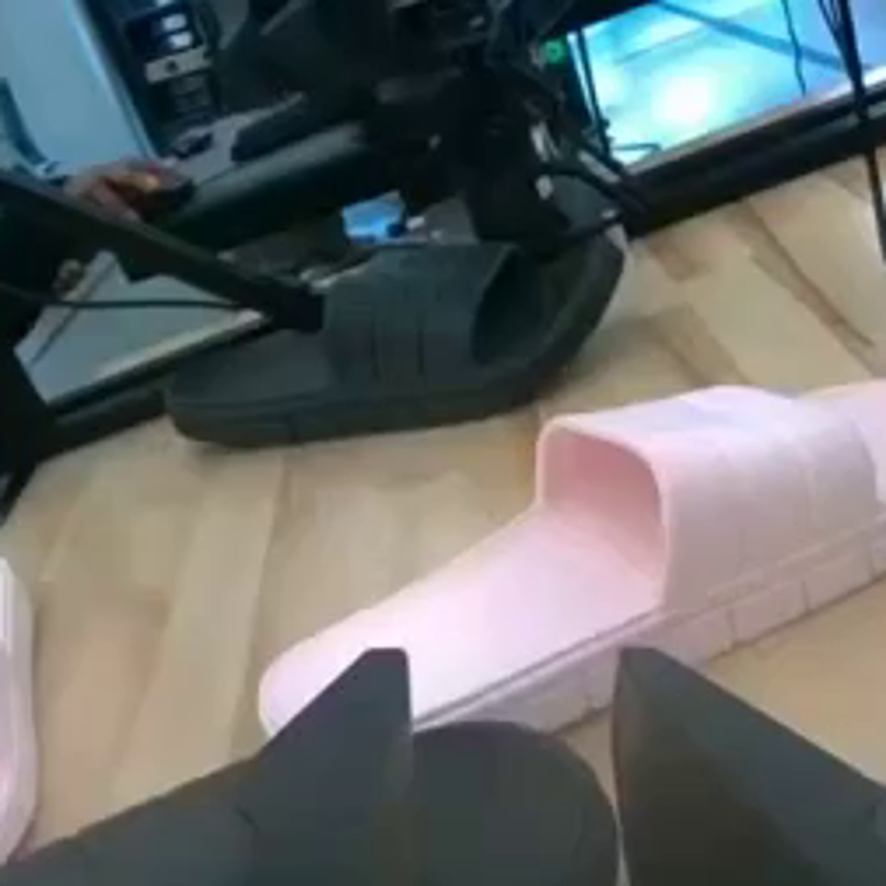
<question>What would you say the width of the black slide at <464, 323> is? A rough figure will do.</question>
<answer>I'd say 95 mm.</answer>
